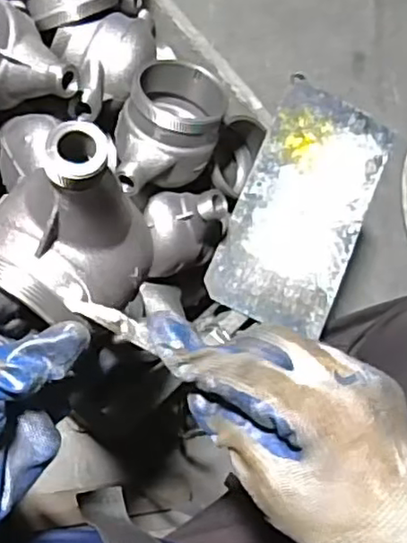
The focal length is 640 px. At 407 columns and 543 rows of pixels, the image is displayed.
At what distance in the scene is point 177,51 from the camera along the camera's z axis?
65.1 cm

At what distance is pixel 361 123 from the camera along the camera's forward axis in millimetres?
664

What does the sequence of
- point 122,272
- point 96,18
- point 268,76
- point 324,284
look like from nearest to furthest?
point 122,272 < point 96,18 < point 324,284 < point 268,76

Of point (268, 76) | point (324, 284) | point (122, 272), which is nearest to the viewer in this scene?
point (122, 272)

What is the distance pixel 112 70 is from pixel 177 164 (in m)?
0.10

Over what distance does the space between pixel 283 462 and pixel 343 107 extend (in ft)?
1.53

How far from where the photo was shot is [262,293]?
591 millimetres

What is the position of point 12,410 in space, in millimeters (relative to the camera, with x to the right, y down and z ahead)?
(-91, 67, 292)

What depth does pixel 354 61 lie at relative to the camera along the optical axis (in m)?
1.01

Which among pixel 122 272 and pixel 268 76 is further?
pixel 268 76

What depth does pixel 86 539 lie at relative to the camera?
352 mm

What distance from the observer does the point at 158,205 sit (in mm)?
553

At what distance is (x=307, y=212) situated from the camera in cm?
62.8

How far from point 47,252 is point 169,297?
12.46 inches

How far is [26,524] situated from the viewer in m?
0.70

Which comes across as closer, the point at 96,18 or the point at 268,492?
the point at 268,492

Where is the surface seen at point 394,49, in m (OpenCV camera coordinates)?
(0.276, -0.324, 1.028)

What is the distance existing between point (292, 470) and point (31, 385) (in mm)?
116

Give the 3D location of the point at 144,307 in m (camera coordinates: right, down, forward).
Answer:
(-0.055, 0.034, 0.572)

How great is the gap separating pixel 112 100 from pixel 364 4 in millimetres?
613

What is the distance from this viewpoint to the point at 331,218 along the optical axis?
2.085 ft

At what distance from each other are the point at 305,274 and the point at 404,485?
356 mm
